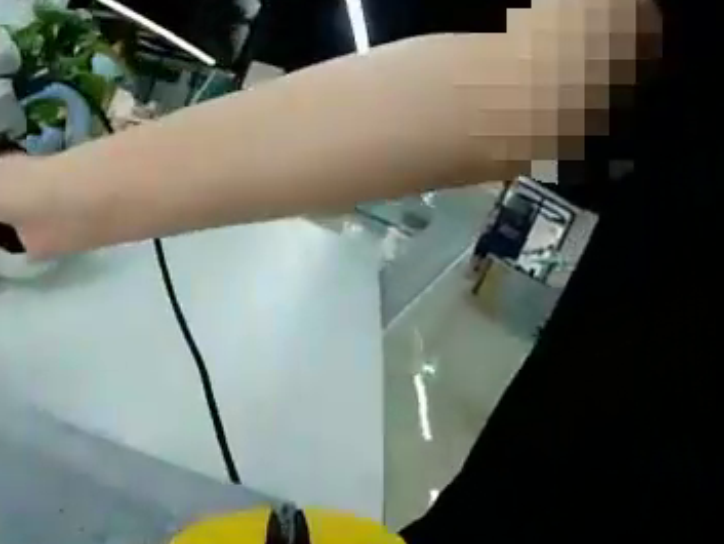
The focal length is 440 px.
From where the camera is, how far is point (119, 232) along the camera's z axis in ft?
0.635

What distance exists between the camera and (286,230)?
1167mm

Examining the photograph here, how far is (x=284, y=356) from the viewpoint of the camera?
471 millimetres

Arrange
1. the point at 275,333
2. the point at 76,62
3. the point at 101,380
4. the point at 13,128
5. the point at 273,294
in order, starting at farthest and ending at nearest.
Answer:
the point at 273,294 → the point at 275,333 → the point at 76,62 → the point at 101,380 → the point at 13,128

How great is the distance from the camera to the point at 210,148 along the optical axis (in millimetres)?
184

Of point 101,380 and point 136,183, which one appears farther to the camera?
point 101,380

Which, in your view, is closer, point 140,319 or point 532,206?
point 140,319

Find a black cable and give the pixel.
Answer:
(206, 384)

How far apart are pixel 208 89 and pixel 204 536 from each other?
1.648 metres

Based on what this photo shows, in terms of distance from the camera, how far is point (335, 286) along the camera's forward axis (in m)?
0.828

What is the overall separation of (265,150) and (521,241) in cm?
604.2

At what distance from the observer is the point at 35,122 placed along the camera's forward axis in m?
0.328

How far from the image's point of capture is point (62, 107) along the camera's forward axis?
347 mm

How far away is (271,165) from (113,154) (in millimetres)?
77

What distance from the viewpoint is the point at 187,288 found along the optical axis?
0.529 meters

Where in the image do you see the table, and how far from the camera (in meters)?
[282, 327], 0.541 meters

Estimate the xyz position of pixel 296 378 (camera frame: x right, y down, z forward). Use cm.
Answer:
(-6.7, 10.9, 43.3)

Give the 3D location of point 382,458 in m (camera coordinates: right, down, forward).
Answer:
(0.021, 0.164, 0.361)

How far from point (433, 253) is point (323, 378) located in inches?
20.30
